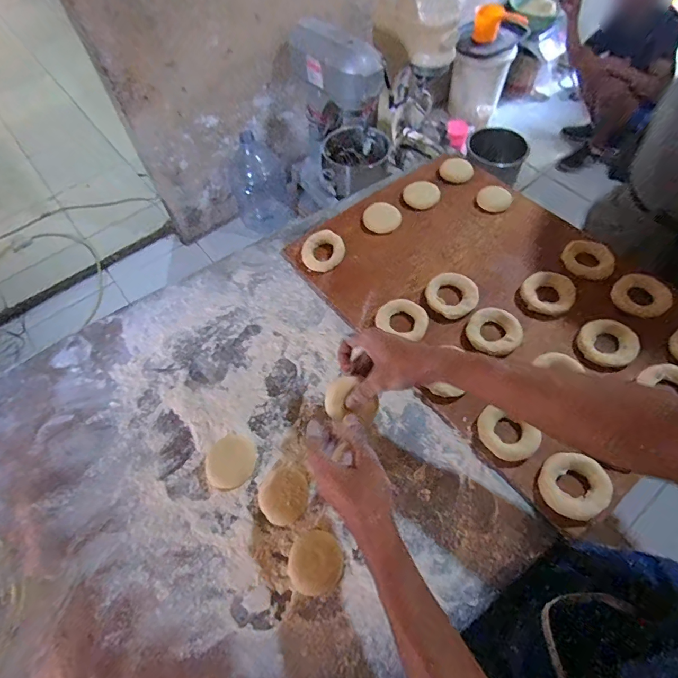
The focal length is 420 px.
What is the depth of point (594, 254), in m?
0.663
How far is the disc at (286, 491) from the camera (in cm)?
52.1
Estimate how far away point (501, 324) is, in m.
0.609
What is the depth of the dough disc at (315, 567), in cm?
48.7
